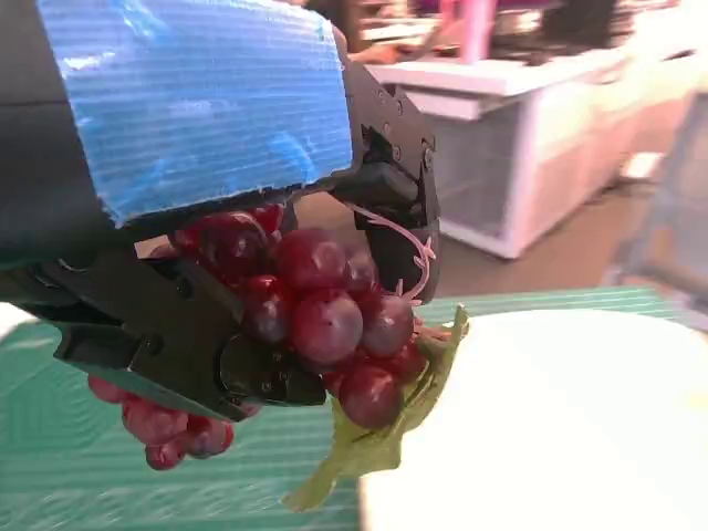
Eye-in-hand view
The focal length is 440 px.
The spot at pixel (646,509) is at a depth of 9.3 in.
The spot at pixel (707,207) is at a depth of 35.4 in.
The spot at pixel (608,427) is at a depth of 11.1 in.
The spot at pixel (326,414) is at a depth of 11.9 in.
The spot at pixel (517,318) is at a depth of 12.1 in.
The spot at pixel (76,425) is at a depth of 11.8 in.
